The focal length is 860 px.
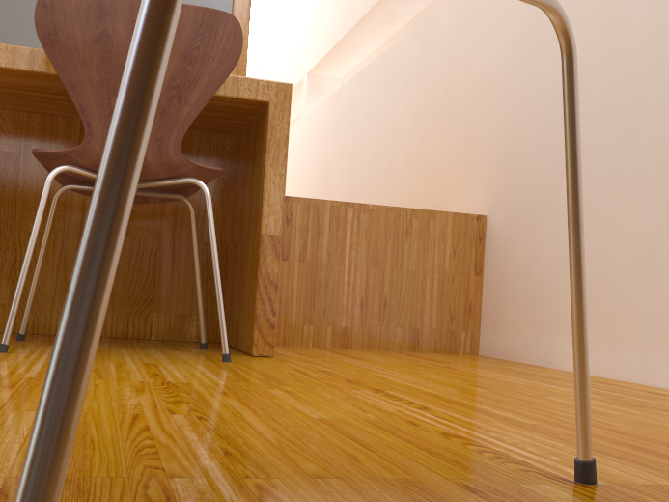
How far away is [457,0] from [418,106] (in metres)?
0.43

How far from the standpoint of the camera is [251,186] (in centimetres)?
203

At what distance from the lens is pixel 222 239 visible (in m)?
2.30

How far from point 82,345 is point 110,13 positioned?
1503 millimetres

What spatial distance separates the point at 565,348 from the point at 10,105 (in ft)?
4.85

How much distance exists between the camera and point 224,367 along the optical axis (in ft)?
5.06

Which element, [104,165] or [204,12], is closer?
[104,165]

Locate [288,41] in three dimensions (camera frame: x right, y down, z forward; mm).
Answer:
(-308, -1391, 5740)

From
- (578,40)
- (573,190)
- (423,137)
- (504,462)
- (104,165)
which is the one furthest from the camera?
(423,137)

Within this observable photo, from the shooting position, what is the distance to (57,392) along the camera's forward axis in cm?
24

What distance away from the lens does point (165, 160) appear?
5.54 ft

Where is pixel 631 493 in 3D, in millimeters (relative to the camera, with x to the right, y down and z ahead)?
(226, 184, 643)

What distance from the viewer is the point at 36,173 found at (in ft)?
7.16

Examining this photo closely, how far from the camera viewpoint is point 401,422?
960 mm

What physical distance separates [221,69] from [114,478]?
1.22 m

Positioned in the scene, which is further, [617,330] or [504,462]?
[617,330]

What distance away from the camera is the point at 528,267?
7.47 ft

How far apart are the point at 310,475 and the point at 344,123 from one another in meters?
3.65

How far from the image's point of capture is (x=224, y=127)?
2.21 metres

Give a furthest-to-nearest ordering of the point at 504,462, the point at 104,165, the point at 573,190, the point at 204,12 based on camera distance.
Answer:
1. the point at 204,12
2. the point at 504,462
3. the point at 573,190
4. the point at 104,165

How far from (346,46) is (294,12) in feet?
6.06

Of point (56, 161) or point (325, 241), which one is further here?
point (325, 241)

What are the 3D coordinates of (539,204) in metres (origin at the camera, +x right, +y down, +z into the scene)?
(0.54, -0.12, 2.25)
